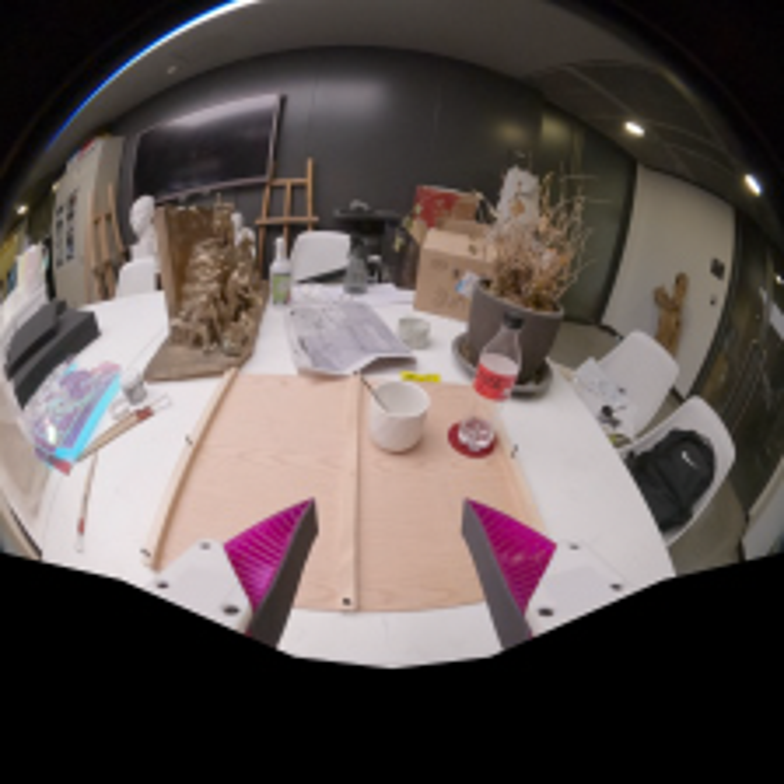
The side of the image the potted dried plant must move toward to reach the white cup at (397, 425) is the left.
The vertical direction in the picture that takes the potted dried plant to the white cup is down.
